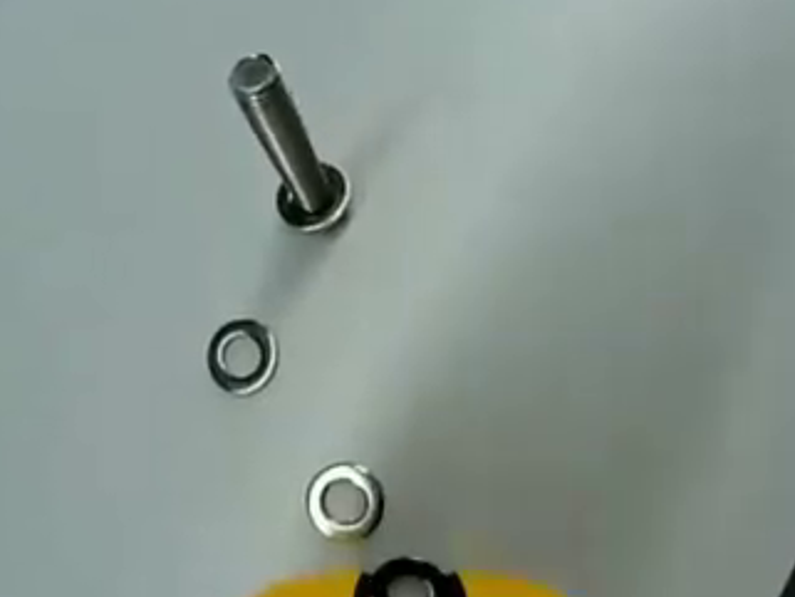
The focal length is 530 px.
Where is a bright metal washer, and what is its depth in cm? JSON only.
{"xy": [347, 496], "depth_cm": 12.9}
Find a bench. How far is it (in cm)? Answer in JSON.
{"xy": [617, 110], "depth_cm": 14.1}
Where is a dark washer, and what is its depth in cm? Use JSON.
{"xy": [404, 595], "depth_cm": 12.4}
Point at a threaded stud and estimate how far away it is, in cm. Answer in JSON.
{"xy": [281, 135], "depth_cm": 9.4}
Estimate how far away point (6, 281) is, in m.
0.14
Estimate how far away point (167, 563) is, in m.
0.13
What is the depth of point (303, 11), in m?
0.15
